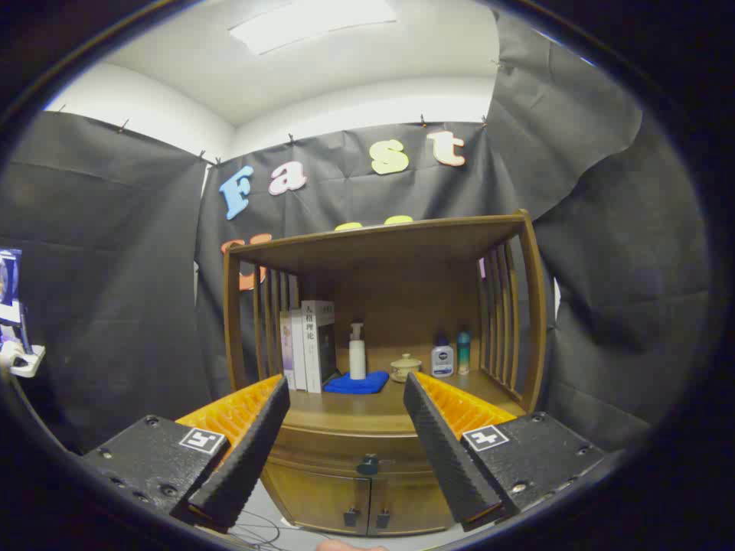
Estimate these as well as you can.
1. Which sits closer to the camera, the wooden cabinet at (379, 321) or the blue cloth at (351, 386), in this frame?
The blue cloth
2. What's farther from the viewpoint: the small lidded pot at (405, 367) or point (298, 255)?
The small lidded pot at (405, 367)
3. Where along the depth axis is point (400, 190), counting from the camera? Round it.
1.21 m
